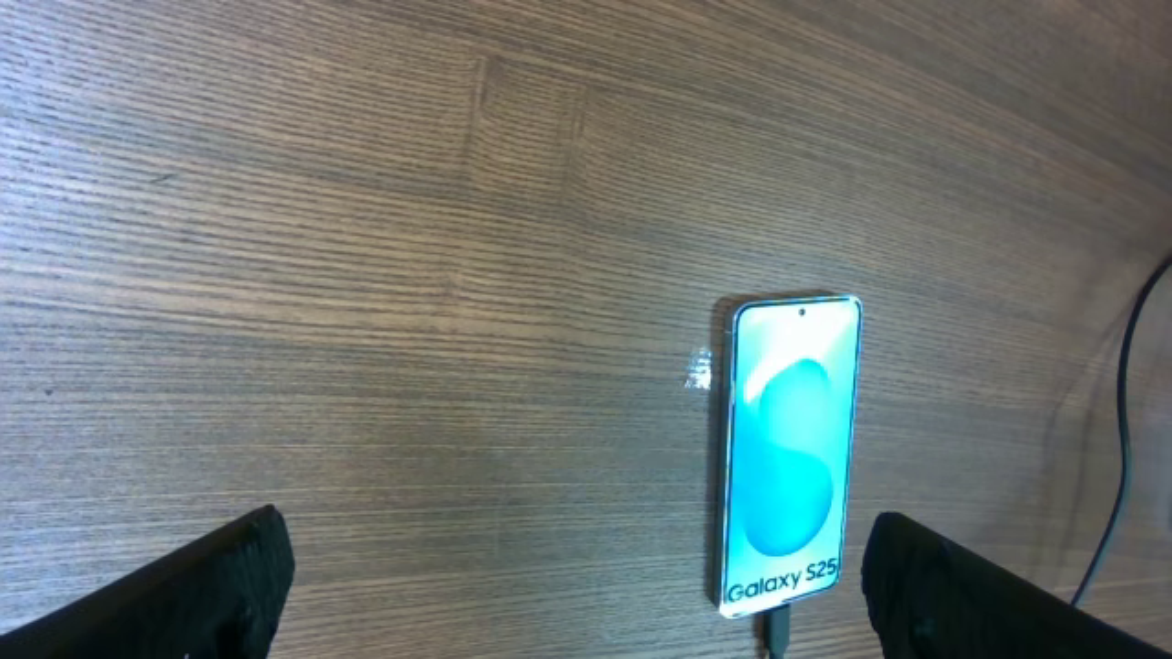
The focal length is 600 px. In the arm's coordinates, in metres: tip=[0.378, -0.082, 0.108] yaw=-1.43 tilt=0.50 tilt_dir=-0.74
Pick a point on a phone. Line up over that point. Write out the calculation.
Phone: pixel (792, 354)
Spot straight below the gripper: (444, 379)
Gap right in the image ≈ 0.148 m
Gap up in the image ≈ 0.002 m
Image right, in the arm's axes = (cos(yaw), sin(yaw)) = (cos(-1.43), sin(-1.43)) = (0.140, -0.990)
Image up, in the arm's axes = (-sin(yaw), cos(yaw)) = (0.990, 0.140)
Move = gap right × image right + gap up × image up = 0.148 × (0.140, -0.990) + 0.002 × (0.990, 0.140) = (0.023, -0.146) m
New position = tip + move = (0.378, -0.082) + (0.023, -0.146) = (0.401, -0.228) m
Length of the move = √(0.023² + (-0.146)²) = 0.148 m
Lined up already (within 0.02 m)? 0.148 ≥ 0.02, so no
